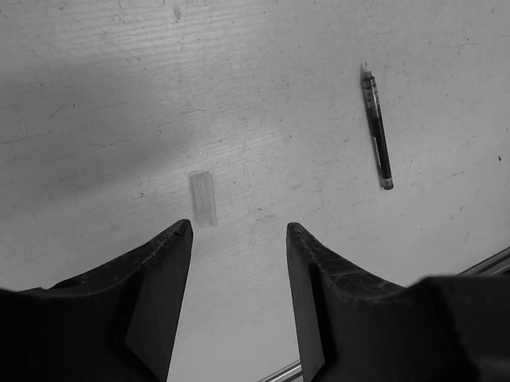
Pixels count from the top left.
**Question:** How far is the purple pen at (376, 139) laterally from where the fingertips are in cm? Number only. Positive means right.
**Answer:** 11.8

